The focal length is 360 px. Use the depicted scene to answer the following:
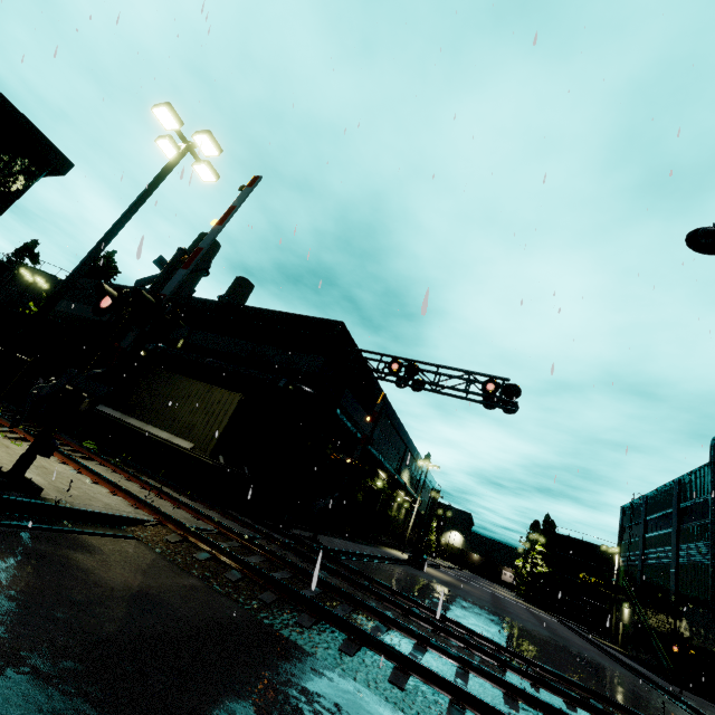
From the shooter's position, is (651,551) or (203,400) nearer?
(203,400)

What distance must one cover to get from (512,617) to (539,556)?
43.8 m

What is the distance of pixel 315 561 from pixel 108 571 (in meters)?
6.79

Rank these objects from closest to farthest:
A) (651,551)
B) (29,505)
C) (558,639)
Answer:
(29,505), (558,639), (651,551)

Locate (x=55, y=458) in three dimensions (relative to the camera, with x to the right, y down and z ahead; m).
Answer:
(-8.16, 2.73, 9.65)

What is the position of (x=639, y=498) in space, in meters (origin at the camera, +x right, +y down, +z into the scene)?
(31.49, 15.78, 39.91)

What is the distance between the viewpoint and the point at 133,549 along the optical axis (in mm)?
6285

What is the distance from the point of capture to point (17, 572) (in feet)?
13.1

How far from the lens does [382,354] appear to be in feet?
56.0

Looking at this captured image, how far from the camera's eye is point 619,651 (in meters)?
31.4

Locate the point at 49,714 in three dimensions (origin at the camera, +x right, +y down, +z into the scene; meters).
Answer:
(-2.12, 2.45, 2.46)

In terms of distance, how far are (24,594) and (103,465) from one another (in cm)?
959

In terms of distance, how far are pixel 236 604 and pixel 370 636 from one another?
221 cm

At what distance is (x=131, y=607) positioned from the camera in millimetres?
4316

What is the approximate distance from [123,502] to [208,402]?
684 cm

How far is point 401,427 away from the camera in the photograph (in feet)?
114

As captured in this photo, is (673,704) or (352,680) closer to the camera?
(352,680)

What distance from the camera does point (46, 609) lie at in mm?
3578

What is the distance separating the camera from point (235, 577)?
6.39 meters

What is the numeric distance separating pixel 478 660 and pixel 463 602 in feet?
45.2

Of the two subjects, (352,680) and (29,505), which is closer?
(352,680)

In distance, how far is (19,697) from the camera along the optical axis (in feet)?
8.16

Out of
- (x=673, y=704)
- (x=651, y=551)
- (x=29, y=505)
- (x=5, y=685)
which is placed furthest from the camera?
(x=651, y=551)
